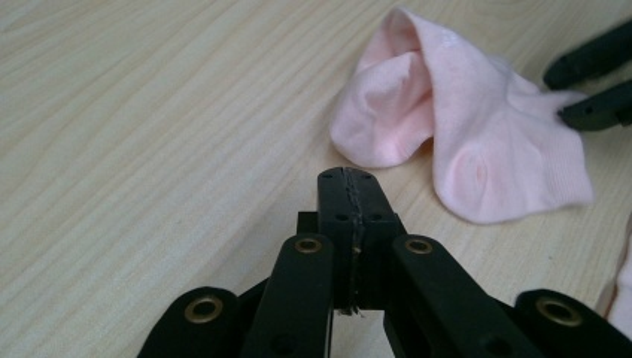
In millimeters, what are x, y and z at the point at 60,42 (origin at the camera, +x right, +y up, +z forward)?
(-130, 69, 163)

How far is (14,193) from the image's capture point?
0.132 m

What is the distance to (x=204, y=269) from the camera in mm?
126

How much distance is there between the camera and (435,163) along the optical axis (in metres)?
0.143

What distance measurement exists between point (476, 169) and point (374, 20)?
103 millimetres

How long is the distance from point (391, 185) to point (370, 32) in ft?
0.309

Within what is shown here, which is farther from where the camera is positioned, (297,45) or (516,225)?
(297,45)

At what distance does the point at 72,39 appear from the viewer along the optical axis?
16.4 centimetres

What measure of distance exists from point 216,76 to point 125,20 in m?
0.063

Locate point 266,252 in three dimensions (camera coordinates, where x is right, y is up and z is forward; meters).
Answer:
(-0.020, -0.030, 0.131)

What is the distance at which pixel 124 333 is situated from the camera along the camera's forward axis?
11.6cm

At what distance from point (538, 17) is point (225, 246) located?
0.228 metres

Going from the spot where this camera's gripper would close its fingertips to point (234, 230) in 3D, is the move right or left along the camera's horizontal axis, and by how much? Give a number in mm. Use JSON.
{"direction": "left", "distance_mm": 43}

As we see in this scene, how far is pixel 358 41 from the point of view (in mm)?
180

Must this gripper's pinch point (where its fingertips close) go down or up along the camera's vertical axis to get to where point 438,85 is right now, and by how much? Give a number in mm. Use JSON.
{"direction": "up", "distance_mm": 46}

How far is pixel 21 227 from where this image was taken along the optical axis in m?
0.127

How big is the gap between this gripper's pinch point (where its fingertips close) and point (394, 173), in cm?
4.6

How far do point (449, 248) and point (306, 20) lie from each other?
142 mm

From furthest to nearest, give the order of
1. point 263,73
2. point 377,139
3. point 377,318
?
1. point 263,73
2. point 377,139
3. point 377,318

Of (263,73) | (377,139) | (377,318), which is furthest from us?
(263,73)

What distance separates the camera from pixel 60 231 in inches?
5.01

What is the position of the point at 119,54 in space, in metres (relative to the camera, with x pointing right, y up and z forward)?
(-0.100, 0.063, 0.163)

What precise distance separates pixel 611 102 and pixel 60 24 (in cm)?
26.7

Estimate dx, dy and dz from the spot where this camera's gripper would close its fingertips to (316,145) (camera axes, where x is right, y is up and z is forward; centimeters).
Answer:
(-0.9, 2.3, 3.8)

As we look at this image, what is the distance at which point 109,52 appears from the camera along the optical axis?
163 millimetres

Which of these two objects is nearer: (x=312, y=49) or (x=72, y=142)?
(x=72, y=142)

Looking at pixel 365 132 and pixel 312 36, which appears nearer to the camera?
pixel 365 132
